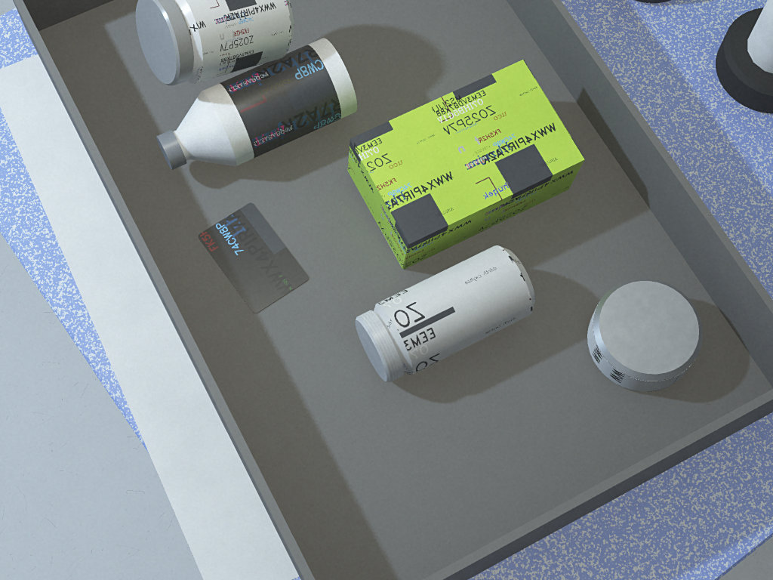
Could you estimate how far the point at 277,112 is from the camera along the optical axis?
97.2 cm

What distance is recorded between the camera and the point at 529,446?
0.928m

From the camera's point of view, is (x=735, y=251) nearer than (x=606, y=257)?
Yes

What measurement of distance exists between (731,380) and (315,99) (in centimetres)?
40.0

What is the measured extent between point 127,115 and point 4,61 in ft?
0.414

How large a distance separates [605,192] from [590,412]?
19.4 centimetres

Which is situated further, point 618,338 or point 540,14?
point 540,14

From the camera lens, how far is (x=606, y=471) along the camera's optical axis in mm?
921

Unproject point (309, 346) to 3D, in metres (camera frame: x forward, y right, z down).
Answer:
(0.957, -0.061, 0.045)

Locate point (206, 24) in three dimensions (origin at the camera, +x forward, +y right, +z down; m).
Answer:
(0.914, -0.136, -0.201)

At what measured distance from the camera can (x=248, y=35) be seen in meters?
0.935

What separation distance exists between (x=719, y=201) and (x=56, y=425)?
1015 mm

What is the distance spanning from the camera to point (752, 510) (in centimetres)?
91.4

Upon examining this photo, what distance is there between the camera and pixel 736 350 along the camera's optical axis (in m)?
0.961

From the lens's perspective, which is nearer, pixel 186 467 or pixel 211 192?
pixel 186 467

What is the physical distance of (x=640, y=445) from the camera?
92.9 cm

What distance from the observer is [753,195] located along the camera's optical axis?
1.018 metres
